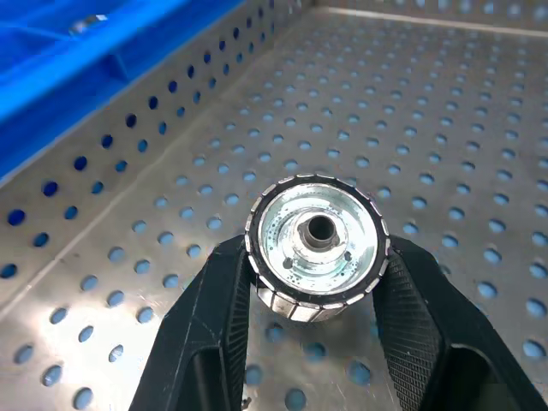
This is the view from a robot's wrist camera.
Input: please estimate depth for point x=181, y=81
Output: The depth is 17.6 centimeters.
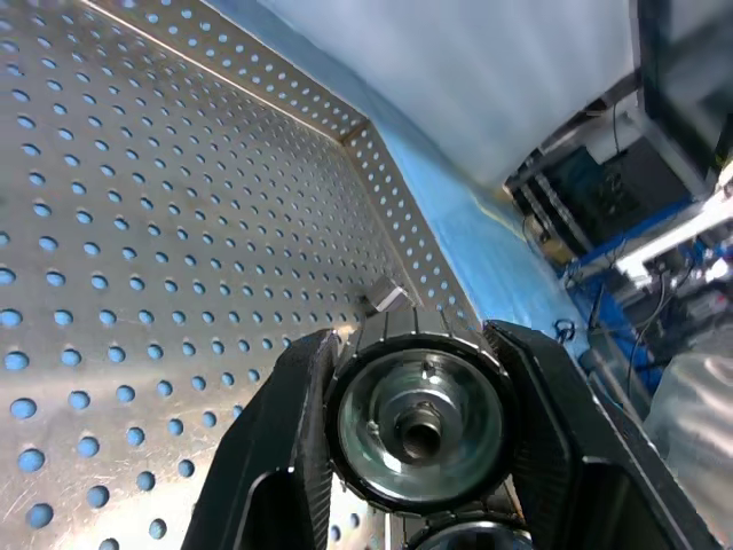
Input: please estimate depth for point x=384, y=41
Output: The depth is 62.3 centimeters.
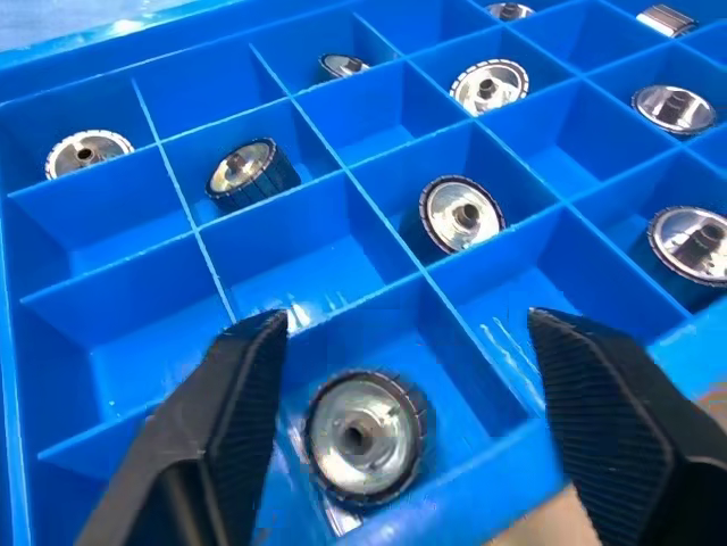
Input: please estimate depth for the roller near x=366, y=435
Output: The depth is 12.5 centimeters.
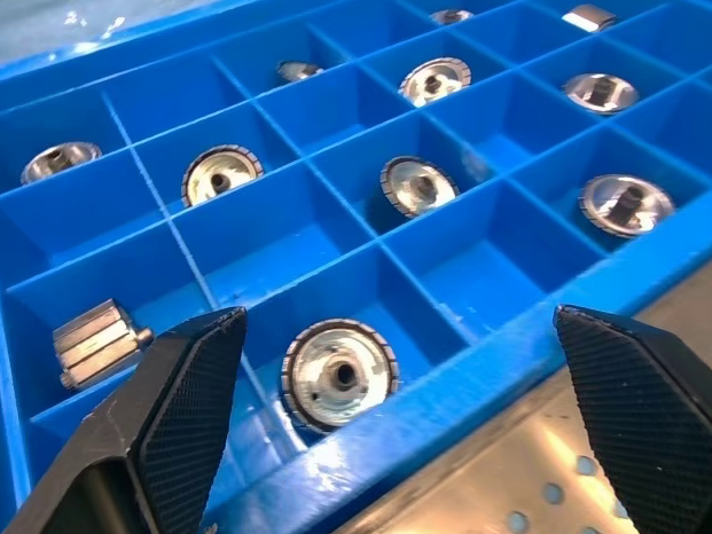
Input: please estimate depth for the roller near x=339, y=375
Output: The depth is 15.0 centimeters.
